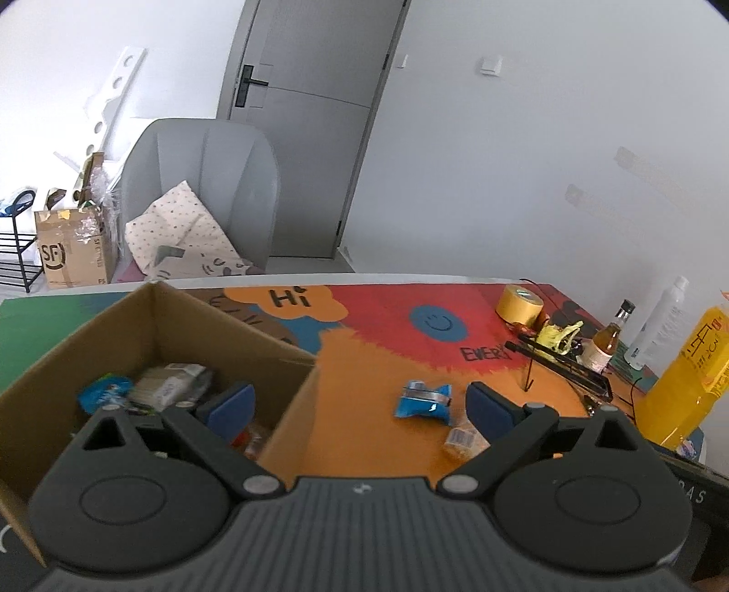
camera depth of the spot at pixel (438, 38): 1230 mm
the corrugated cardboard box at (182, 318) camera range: 243 mm
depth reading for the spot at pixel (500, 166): 1051 mm
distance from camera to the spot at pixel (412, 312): 515 mm
